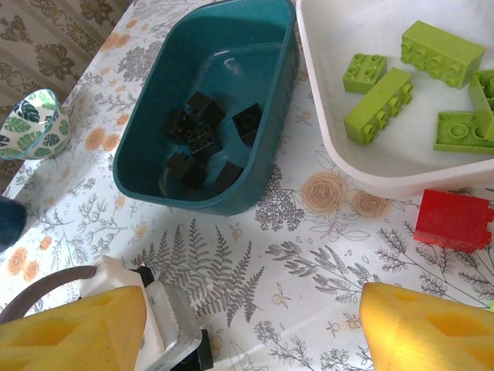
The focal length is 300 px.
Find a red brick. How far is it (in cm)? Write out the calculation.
Position in the image: (455, 219)
Endpoints: (450, 248), (461, 195)
Size in pixels = sqrt((461 - 450)**2 + (248 - 195)**2) = 54 px
Physical size ~ 3.9 cm
Depth = focal length * physical size / size in pixels = 300 * 3.9 / 54 = 21.7 cm
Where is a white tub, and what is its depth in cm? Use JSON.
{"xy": [340, 32], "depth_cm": 33.3}
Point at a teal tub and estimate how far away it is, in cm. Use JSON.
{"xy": [255, 46], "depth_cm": 37.6}
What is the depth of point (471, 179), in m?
0.202
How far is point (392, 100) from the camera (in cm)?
25.2
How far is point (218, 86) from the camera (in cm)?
38.3
